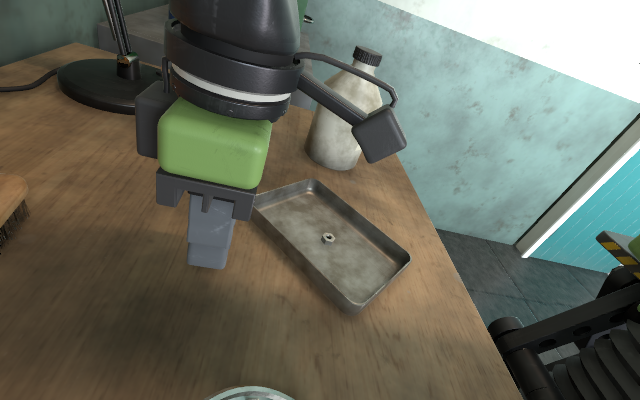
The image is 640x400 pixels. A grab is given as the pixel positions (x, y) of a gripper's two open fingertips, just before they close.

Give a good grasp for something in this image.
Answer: [[311, 235], [341, 250]]

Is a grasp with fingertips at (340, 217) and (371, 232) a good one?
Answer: No

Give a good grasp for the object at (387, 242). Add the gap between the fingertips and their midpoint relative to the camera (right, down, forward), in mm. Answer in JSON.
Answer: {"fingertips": [[366, 287], [385, 307]], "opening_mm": 25, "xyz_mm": [53, 93, 291]}

